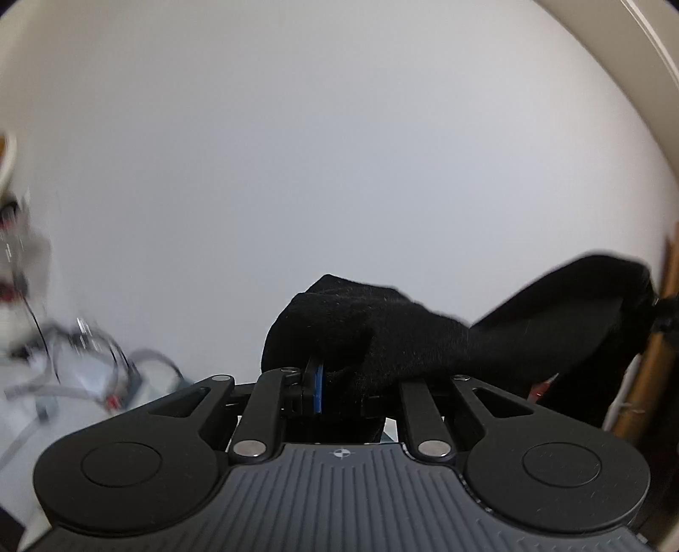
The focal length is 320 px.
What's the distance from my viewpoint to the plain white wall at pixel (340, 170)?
Approximately 68cm.
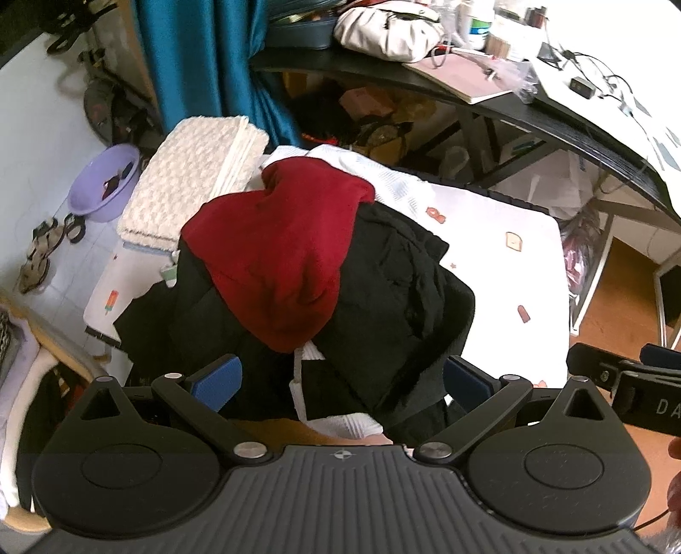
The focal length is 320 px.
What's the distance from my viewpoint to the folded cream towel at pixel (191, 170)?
Approximately 53cm.
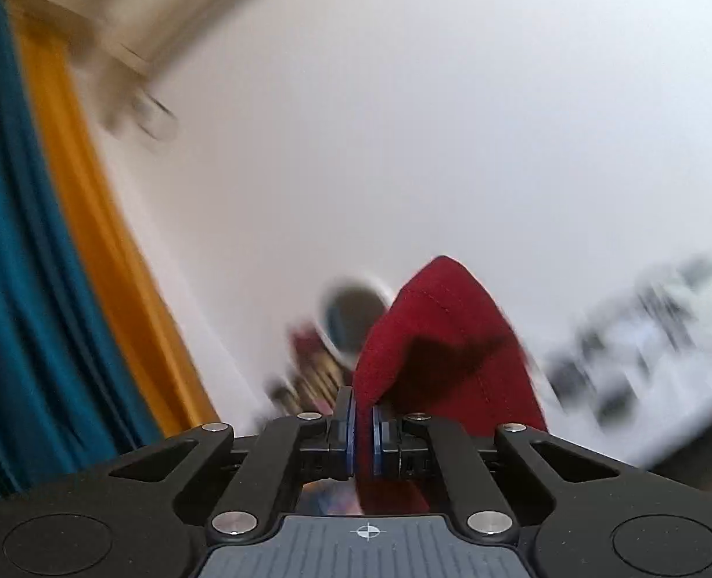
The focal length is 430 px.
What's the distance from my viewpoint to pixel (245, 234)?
Approximately 119cm.
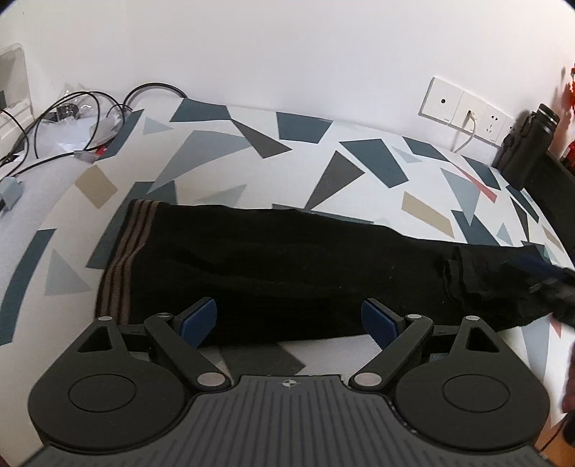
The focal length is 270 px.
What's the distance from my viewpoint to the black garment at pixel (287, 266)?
Approximately 23cm.
